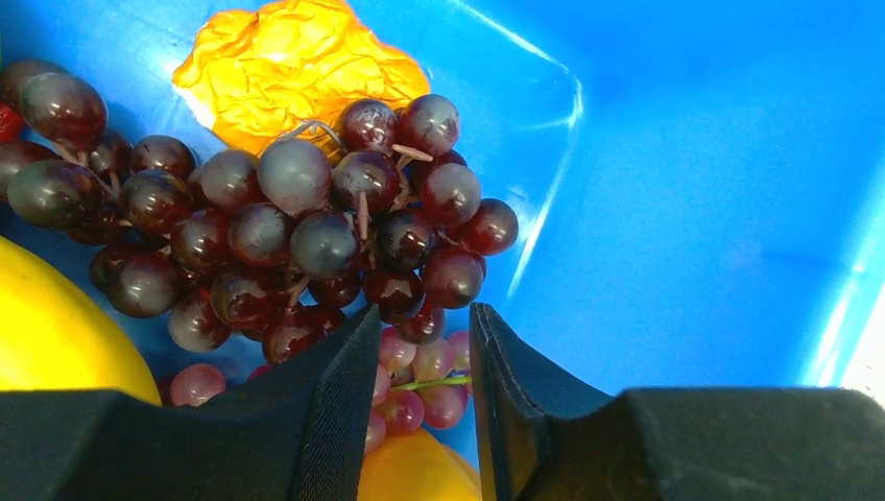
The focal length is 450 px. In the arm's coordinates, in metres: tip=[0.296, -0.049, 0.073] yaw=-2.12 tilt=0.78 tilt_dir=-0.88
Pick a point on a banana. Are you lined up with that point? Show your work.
Banana: at (69, 350)
Going straight down, the gripper lands at: (420, 309)
Gap right in the picture ≈ -0.098 m
Gap up in the picture ≈ -0.001 m
Picture right, in the arm's axes = (cos(yaw), sin(yaw)) = (cos(-2.12), sin(-2.12)) = (-0.522, -0.853)
Picture up, in the arm's axes = (-sin(yaw), cos(yaw)) = (0.853, -0.522)
Move = gap right * picture right + gap up * picture up = -0.098 * (-0.522, -0.853) + (-0.001) * (0.853, -0.522) = (0.050, 0.084) m
Goal = tip + move = (0.296, -0.049) + (0.050, 0.084) = (0.346, 0.035) m
Distance to move = sqrt(0.050^2 + 0.084^2) = 0.098 m
Lined up (within 0.02 m)? 0.098 >= 0.02, so no
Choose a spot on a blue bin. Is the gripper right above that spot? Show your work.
Blue bin: at (674, 136)
Going straight down, the gripper lands at: (420, 309)
Gap right in the picture ≈ 0.103 m
Gap up in the picture ≈ 0.062 m
Picture right, in the arm's axes = (cos(yaw), sin(yaw)) = (cos(-2.12), sin(-2.12)) = (-0.522, -0.853)
Picture up, in the arm's axes = (-sin(yaw), cos(yaw)) = (0.853, -0.522)
Move = gap right * picture right + gap up * picture up = 0.103 * (-0.522, -0.853) + 0.062 * (0.853, -0.522) = (-0.001, -0.120) m
Goal = tip + move = (0.296, -0.049) + (-0.001, -0.120) = (0.295, -0.169) m
Distance to move = sqrt((-0.001)^2 + (-0.120)^2) = 0.120 m
Lined up (within 0.02 m)? 0.120 >= 0.02, so no
